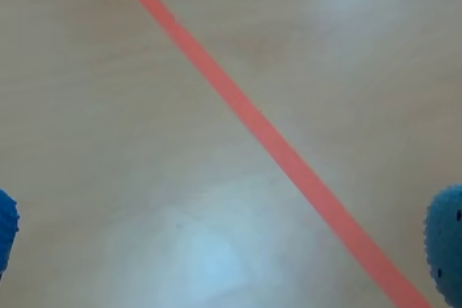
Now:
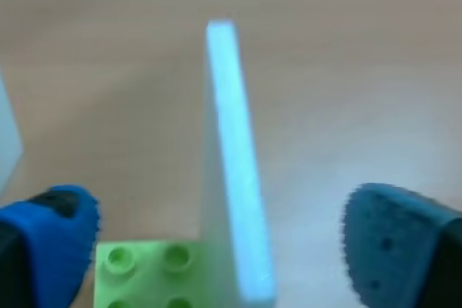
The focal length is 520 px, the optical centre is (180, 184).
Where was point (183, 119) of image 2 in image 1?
[47, 283]
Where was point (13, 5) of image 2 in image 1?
out of view
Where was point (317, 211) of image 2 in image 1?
out of view
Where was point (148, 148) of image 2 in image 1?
out of view
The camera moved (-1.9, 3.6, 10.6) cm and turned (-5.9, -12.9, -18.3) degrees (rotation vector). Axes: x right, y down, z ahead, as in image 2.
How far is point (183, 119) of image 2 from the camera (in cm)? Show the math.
In image 1: (47, 283)
Lens distortion: small
Corrected for the turn = (47, 283) rotated by (5.9, 12.9, 18.3) degrees = (151, 200)
Parallax in y = 200 - 119 = 81 px
Pixels from centre = 200 - 184 = 16 px
Depth = (focal length · move down - pixels from centre · move ahead) / parallax = (520 · 3.6 - 16 · 10.6) / 81 = (1872 - 169.6) / 81 = 1702.4 / 81 = 21.0 cm
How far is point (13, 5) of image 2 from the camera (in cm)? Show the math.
In image 1: out of view, so can't triangulate
Estimated depth ≈ 23.9 cm
